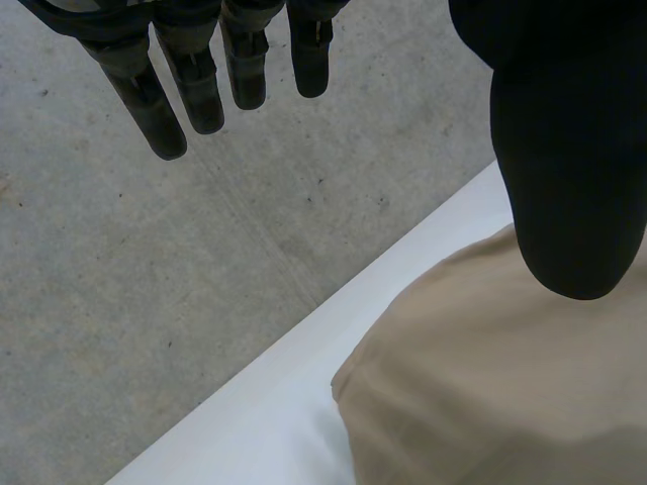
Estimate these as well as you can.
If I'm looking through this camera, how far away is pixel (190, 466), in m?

approximately 0.411 m

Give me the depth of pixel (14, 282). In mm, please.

approximately 524 mm

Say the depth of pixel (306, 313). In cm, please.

approximately 65.5 cm

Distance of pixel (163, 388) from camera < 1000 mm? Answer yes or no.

yes

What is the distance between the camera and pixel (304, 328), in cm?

approximately 59.4 cm

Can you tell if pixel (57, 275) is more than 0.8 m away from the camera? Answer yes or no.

no

